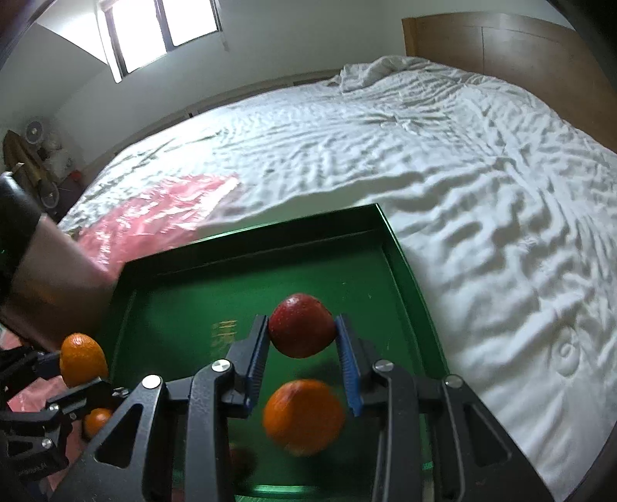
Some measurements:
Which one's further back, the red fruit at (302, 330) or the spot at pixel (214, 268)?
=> That's the spot at pixel (214, 268).
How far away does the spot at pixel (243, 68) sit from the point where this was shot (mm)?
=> It's 1276 millimeters away.
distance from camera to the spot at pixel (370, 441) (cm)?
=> 11.1 centimeters, roughly.
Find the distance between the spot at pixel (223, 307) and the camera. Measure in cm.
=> The depth is 20.3 centimeters.
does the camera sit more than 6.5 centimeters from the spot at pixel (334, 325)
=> Yep
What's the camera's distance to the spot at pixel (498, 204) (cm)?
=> It's 19.2 centimeters away.
